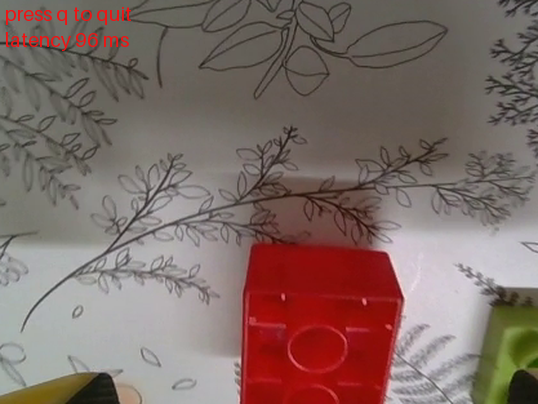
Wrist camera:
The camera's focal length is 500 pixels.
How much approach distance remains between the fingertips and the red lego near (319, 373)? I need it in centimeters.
1.3 cm
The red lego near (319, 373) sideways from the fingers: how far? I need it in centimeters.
right: 0.2 cm
